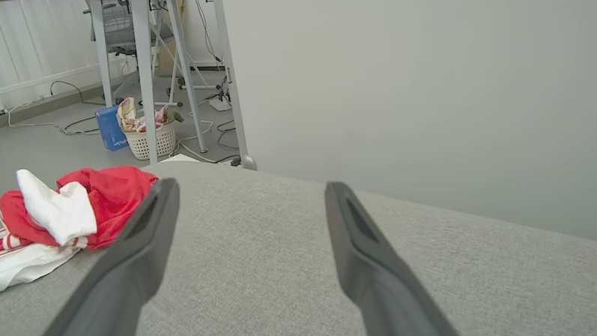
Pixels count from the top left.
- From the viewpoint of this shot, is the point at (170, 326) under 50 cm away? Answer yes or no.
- Yes
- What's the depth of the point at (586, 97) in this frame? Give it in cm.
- Approximately 47.7 cm
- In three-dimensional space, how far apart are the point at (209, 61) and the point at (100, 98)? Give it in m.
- Approximately 0.971 m
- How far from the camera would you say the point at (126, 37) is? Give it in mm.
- Approximately 2395 mm
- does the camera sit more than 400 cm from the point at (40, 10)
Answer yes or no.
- No
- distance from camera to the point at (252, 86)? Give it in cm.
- Approximately 76.9 cm
